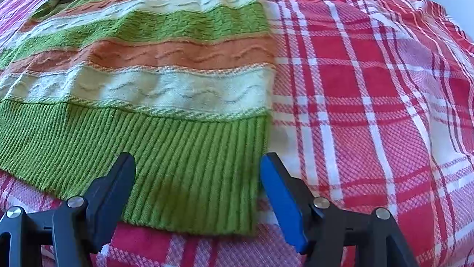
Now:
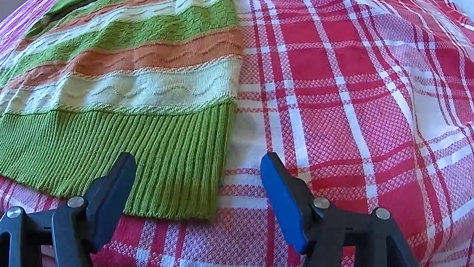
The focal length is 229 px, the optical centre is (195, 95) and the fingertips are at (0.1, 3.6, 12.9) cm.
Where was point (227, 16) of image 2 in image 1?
[259, 21]
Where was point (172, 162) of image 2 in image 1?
[206, 173]
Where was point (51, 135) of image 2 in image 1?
[59, 130]
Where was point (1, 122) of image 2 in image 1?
[0, 108]
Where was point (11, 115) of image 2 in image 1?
[12, 101]
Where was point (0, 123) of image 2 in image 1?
out of view
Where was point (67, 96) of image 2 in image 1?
[79, 88]
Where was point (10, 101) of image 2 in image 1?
[11, 86]
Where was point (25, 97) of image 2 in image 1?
[30, 84]
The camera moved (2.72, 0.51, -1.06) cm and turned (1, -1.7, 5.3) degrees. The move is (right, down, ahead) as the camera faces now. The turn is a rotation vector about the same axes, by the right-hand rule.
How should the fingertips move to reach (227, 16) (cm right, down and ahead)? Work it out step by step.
Match in image 1: (259, 21)
Lens distortion: small
Without the rotation = (259, 21) rotated by (-1, 1.7, -5.3) degrees = (259, 19)
Disparity in x = 259 - 227 = 32 px
Pixels from centre = 259 - 195 = 64 px
Depth = (focal length * move right - pixels from centre * move ahead) / disparity = (229 * 2.72 - 64 * (-1.06)) / 32 = (622.88 - (-67.84)) / 32 = 690.72 / 32 = 21.6 cm
Right of the camera ≈ 3.1 cm
Down from the camera ≈ -7.8 cm
Offset = (right, down, depth) - fingertips = (3.1, -7.8, 21.6) - (0.1, 3.6, 12.9) = (3.0, -11.4, 8.7) cm
Is that point where the fingertips would close? no
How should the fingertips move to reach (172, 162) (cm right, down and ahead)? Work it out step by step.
Match in image 1: (206, 173)
Lens distortion: small
Without the rotation = (206, 173) rotated by (-1, 1.7, -5.3) degrees = (220, 176)
Disparity in x = 220 - 172 = 48 px
Pixels from centre = 220 - 195 = 25 px
Depth = (focal length * move right - pixels from centre * move ahead) / disparity = (229 * 2.72 - 25 * (-1.06)) / 48 = (622.88 - (-26.5)) / 48 = 649.38 / 48 = 13.5 cm
Right of the camera = (x - centre x) * depth / focal length = (172 - 195) * 13.5 / 229 = -1.4 cm
Down from the camera = (y - centre y) * depth / focal length = (162 - 95) * 13.5 / 229 = 3.9 cm
Offset = (right, down, depth) - fingertips = (-1.4, 3.9, 13.5) - (0.1, 3.6, 12.9) = (-1.5, 0.3, 0.6) cm
Is that point where the fingertips would close? yes
